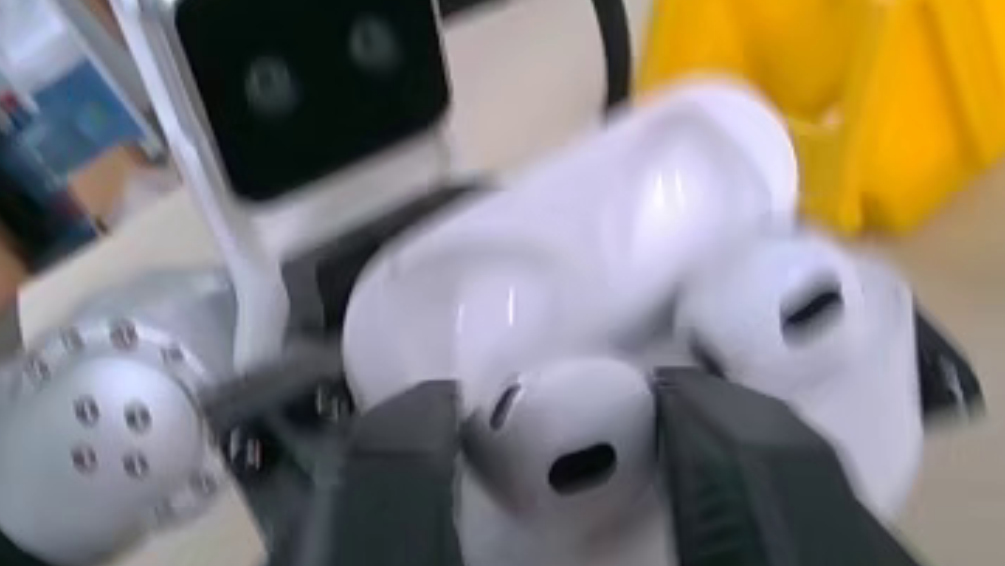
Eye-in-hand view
Input: Could a parallel gripper set to 3.4 centimetres close around the earbud at pixel 772,313? Answer yes or no.
Output: yes
Input: How far is the earbud at pixel 772,313 from where the picture was taken? Tell me briefly.
Output: Seen from the camera, the earbud at pixel 772,313 lies at a depth of 11.2 centimetres.
